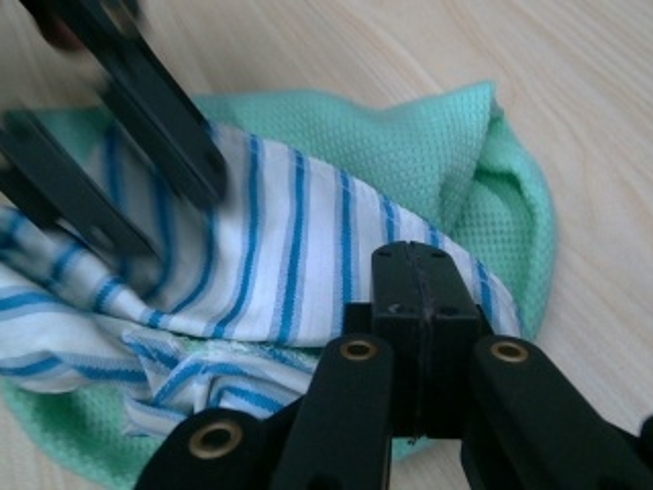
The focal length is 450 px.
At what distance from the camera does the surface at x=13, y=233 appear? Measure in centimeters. about 13.1 cm
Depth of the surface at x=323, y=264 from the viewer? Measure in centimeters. about 12.0 cm
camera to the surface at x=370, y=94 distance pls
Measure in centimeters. about 18.4 cm
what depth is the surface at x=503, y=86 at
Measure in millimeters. about 178 mm
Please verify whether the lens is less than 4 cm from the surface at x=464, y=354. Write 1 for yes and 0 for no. 0
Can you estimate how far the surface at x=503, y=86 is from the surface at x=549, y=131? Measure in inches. about 1.1 in
